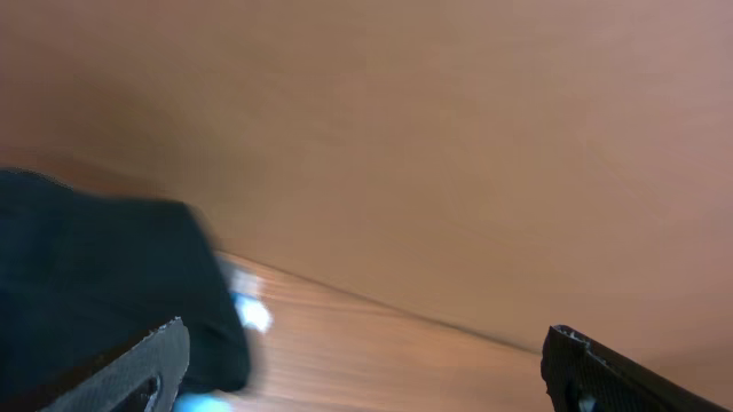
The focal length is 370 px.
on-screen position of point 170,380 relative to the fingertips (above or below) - below
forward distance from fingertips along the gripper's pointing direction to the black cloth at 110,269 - 13.7 cm
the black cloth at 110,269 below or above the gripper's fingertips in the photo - above
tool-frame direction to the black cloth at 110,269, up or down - down
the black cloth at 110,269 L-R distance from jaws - 17.6 cm left
